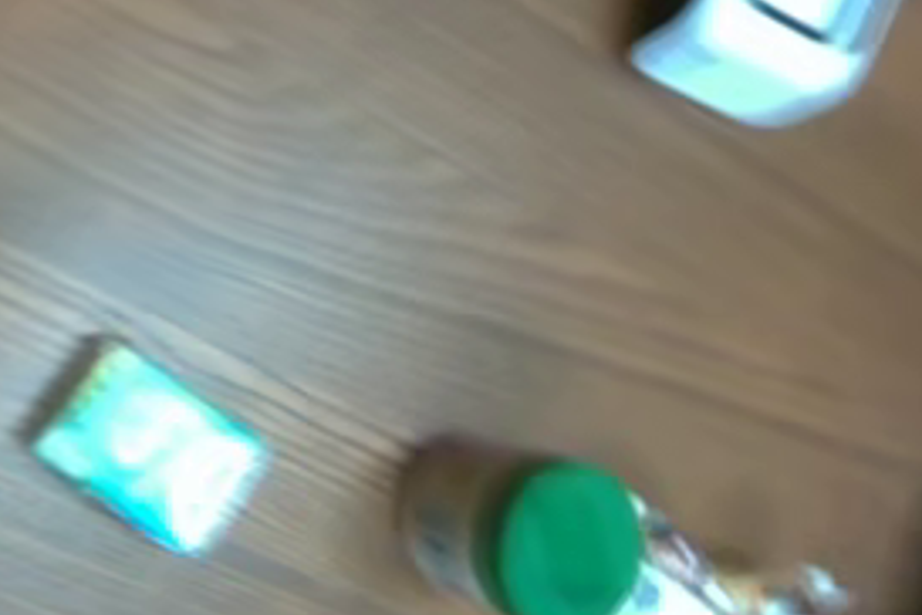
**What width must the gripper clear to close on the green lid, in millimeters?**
68 millimetres

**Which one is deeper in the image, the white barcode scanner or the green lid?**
the white barcode scanner

